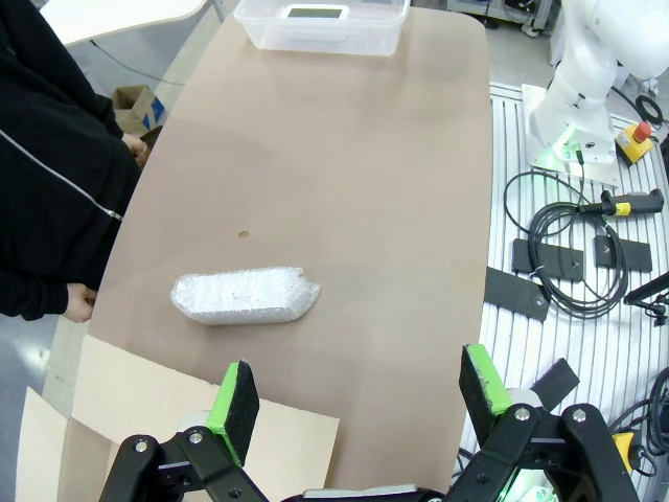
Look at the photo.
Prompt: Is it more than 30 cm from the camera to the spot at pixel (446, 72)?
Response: yes

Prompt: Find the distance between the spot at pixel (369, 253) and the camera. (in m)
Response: 0.526 m

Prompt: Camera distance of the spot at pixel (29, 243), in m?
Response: 0.498 m

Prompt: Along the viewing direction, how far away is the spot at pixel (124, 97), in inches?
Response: 69.4 in

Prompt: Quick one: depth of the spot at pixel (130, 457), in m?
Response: 0.084 m

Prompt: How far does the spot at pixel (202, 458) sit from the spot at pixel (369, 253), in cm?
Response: 45.1 cm

